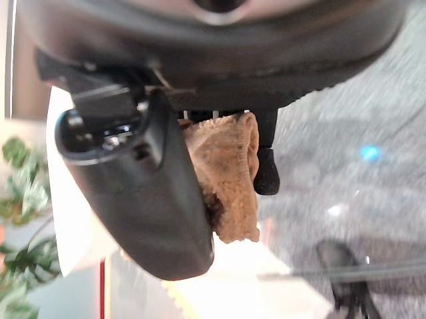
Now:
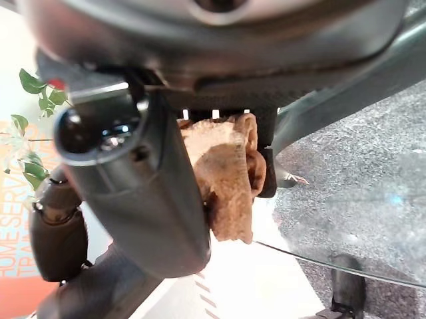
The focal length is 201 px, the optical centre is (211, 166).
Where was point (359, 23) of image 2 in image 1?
on the gripper
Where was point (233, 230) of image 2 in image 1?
moved
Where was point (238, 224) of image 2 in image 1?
moved
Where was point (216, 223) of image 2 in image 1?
moved
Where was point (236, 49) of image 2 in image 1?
on the gripper
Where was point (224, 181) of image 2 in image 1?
moved
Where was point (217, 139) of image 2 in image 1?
moved
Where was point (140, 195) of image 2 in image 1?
on the gripper
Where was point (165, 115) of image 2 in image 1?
on the gripper
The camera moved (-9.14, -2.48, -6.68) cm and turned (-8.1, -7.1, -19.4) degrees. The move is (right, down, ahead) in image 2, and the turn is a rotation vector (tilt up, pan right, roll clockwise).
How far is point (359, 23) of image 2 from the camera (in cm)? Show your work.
Match in image 1: it moves with the camera, so can't triangulate
Depth by eye ≈ 4.3 cm
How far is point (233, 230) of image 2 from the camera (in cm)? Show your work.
Match in image 1: it moved, so can't triangulate
Depth by eye ≈ 9.0 cm
